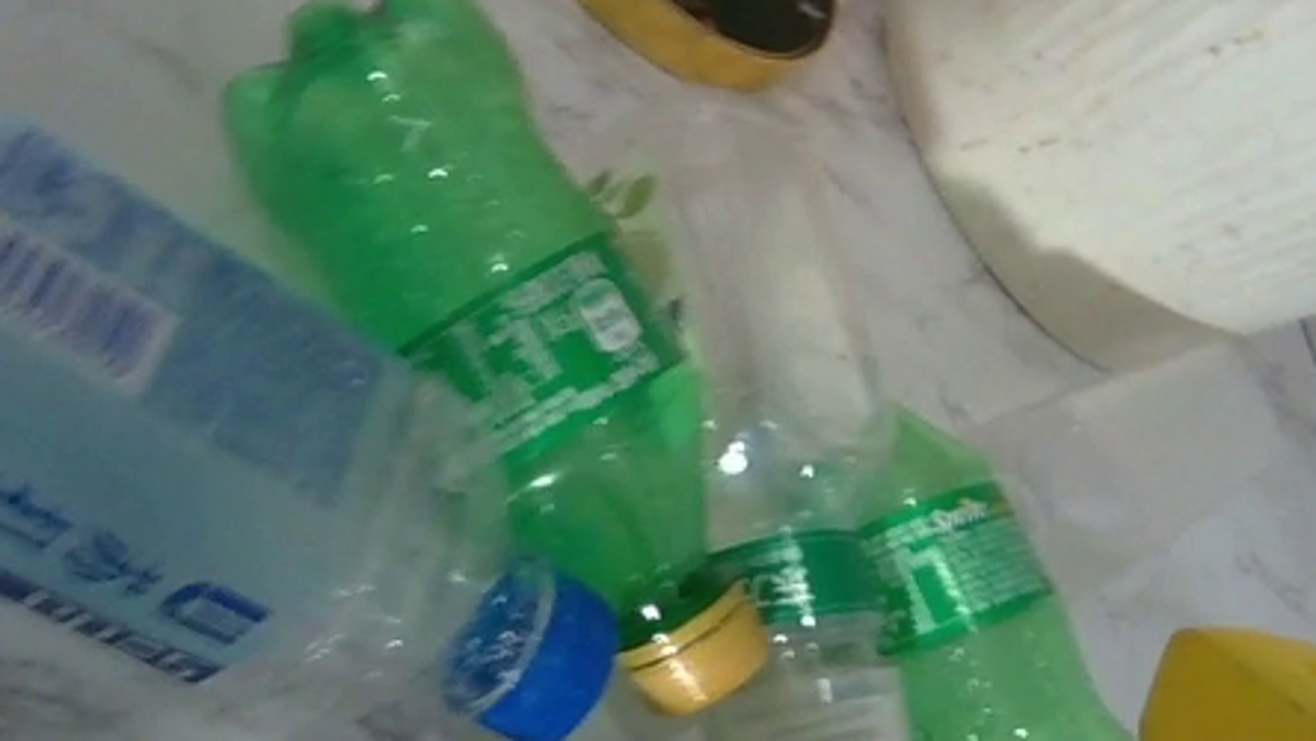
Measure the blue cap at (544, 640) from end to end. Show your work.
True size ≈ 3.0 cm
Opposite edges: (491, 729), (578, 585)
Apparent size = √((578 - 491)² + (729 - 585)²) = 168 px
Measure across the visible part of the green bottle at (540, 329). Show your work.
True size ≈ 15.3 cm
Opposite edges: (300, 13), (755, 612)
Apparent size = √((755 - 300)² + (612 - 13)²) = 752 px
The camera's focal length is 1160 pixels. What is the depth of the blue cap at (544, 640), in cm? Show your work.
Distance from the camera = focal length · true size / apparent size = 1160 · 3.0 / 168 = 20.7 cm
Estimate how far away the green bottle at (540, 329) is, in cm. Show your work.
Distance from the camera = focal length · true size / apparent size = 1160 · 15.3 / 752 = 23.6 cm
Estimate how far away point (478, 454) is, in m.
0.202
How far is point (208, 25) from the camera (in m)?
0.272
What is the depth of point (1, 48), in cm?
23.5
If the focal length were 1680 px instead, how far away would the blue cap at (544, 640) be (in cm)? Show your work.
Distance from the camera = focal length · true size / apparent size = 1680 · 3.0 / 168 = 30.0 cm
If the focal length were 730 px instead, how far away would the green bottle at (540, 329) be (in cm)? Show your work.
Distance from the camera = focal length · true size / apparent size = 730 · 15.3 / 752 = 14.9 cm
